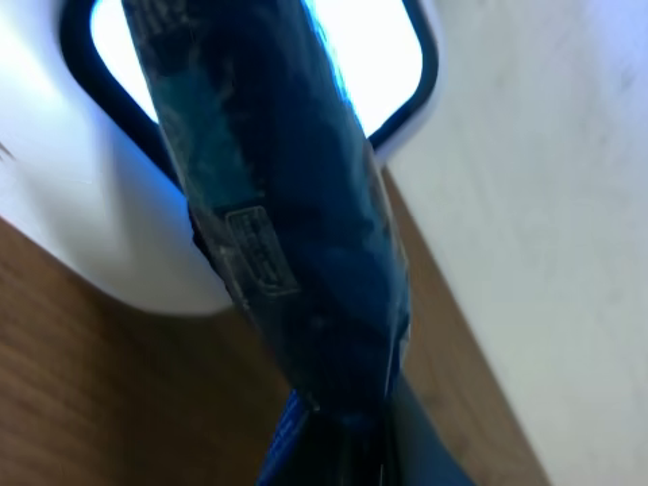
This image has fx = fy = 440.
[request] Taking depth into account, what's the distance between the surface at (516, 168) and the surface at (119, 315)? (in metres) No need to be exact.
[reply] My estimate is 0.18 m.
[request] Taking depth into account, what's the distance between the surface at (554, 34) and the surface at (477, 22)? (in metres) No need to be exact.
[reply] My estimate is 0.03 m.
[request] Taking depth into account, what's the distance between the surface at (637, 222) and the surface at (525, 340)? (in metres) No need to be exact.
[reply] My estimate is 0.16 m.
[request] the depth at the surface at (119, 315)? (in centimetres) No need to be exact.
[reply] 16 cm from the camera.
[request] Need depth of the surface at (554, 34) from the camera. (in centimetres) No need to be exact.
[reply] Roughly 15 cm from the viewpoint.
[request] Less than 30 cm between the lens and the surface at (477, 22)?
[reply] Yes.
